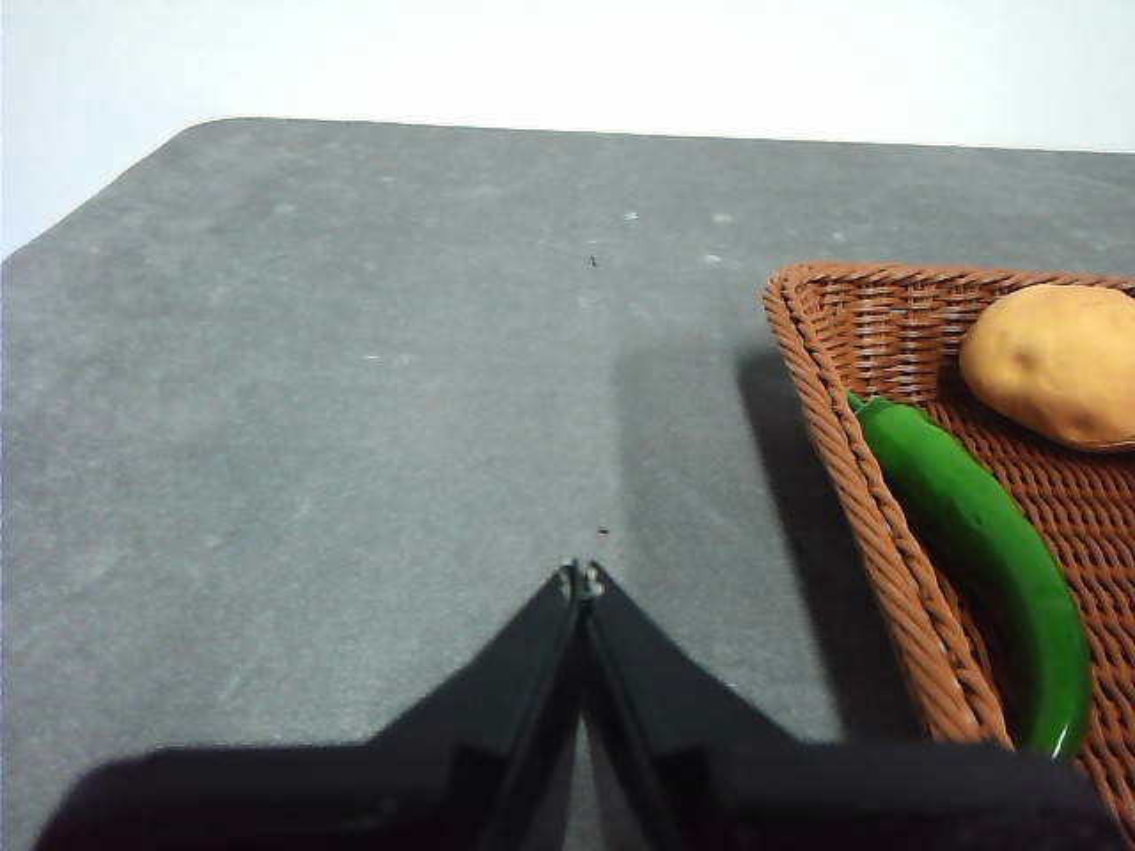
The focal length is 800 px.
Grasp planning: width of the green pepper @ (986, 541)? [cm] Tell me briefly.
That'd be about 3.1cm.
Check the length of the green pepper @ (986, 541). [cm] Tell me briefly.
Estimated 12.6cm.
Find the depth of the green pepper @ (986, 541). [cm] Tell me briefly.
25.5cm, roughly.
